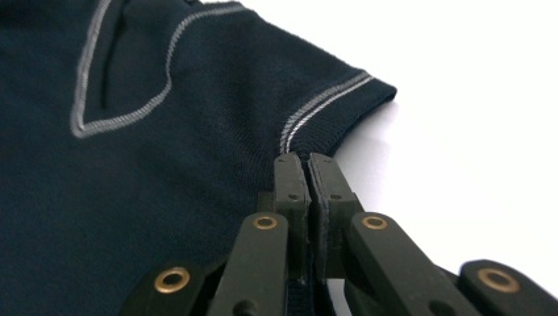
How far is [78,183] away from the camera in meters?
0.190

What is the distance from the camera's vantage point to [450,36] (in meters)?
0.176

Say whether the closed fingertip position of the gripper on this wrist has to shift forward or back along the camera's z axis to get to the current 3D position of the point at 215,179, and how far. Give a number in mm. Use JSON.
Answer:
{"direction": "forward", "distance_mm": 52}

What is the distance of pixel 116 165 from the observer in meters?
0.188

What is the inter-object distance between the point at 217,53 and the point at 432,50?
138 mm

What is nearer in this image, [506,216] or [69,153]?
[506,216]

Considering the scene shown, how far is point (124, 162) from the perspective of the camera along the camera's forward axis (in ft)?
0.615

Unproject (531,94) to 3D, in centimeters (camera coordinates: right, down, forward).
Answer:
(13.1, -3.3, 14.7)

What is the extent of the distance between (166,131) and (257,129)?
6.6cm

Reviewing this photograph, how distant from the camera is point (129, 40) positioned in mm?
243

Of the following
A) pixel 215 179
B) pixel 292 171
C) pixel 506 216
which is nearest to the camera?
pixel 292 171

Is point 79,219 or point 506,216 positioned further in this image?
point 79,219

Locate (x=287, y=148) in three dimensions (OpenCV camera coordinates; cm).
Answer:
(0.4, -0.5, 14.2)

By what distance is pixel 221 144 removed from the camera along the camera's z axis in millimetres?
171

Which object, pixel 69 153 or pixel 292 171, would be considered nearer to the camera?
pixel 292 171

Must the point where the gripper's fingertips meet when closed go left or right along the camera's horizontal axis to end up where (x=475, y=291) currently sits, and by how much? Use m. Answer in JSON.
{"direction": "right", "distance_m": 0.028}

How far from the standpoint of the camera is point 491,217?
5.03 inches

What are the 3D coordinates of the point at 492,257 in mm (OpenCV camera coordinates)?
(92, 43, 122)

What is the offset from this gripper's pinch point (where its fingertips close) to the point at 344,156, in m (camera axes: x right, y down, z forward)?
(0.027, -0.007, 0.046)

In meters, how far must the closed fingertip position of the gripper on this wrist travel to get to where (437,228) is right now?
0.072

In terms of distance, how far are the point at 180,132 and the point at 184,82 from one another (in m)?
0.038

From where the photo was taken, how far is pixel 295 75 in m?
0.176

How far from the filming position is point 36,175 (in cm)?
20.1

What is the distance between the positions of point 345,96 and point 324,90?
13 millimetres

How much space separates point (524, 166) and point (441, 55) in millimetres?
78

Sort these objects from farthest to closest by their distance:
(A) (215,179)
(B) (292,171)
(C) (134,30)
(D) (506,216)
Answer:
1. (C) (134,30)
2. (A) (215,179)
3. (D) (506,216)
4. (B) (292,171)
